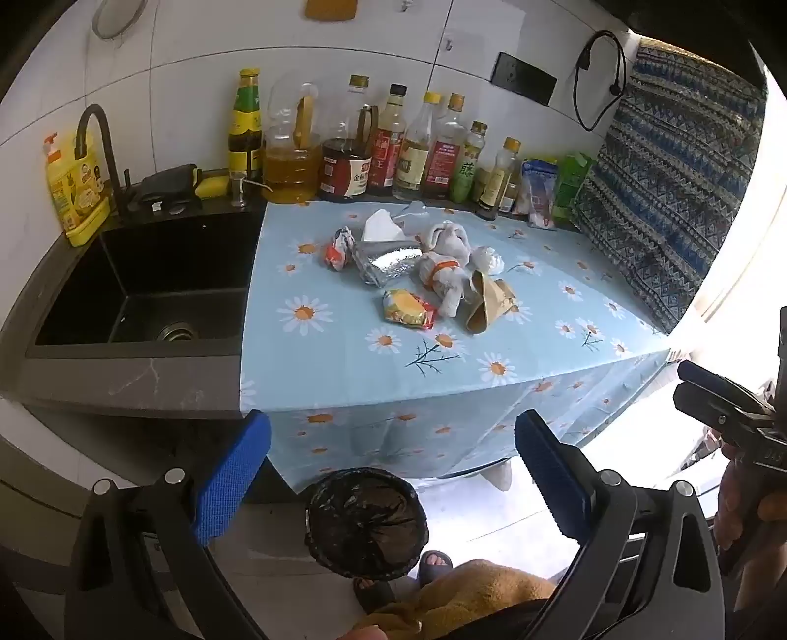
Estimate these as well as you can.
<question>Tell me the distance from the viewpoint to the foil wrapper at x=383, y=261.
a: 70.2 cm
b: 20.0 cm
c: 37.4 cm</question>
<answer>c</answer>
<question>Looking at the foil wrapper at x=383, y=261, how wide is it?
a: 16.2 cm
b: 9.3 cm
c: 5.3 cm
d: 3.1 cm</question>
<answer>c</answer>
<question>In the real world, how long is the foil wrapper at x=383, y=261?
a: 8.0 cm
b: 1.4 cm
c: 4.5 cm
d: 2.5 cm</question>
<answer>a</answer>
